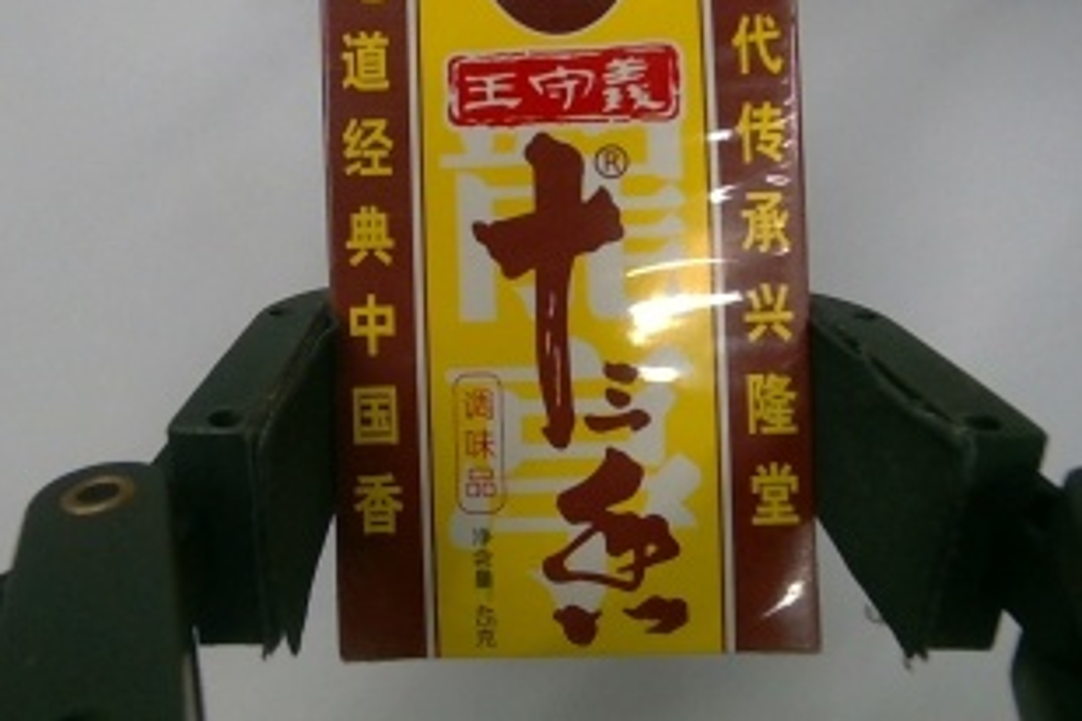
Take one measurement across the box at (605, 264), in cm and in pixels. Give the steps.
Actual span ≈ 5.1 cm
Edge pixels: (333, 273), (803, 259)
Apparent span = √((803 − 333)² + (273 − 259)²) = 470 px
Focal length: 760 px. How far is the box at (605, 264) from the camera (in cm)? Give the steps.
Depth = focal length × actual span ÷ apparent span = 760 × 5.1 ÷ 470 = 8.2 cm
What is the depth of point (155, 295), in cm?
21.2
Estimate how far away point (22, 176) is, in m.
0.250
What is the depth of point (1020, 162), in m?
0.173
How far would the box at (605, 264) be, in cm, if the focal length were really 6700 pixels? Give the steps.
Depth = focal length × actual span ÷ apparent span = 6700 × 5.1 ÷ 470 = 72.7 cm
